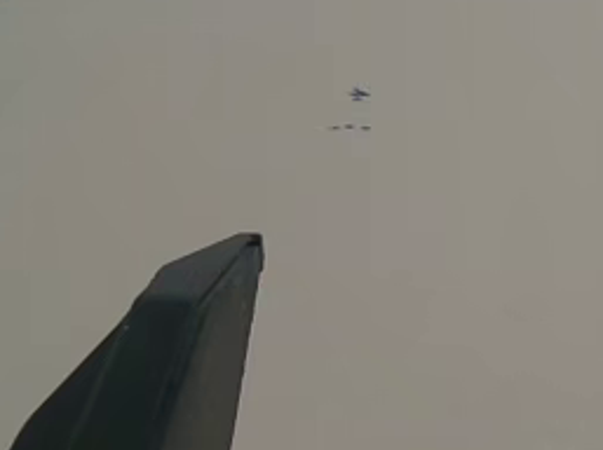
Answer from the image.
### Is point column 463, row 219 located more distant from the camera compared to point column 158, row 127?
No

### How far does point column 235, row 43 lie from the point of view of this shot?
Roughly 39.7 cm

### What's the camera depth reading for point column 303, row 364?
Roughly 23.8 cm

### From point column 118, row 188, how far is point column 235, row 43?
Roughly 10.7 cm

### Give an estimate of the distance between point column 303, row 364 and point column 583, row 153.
Roughly 12.3 cm

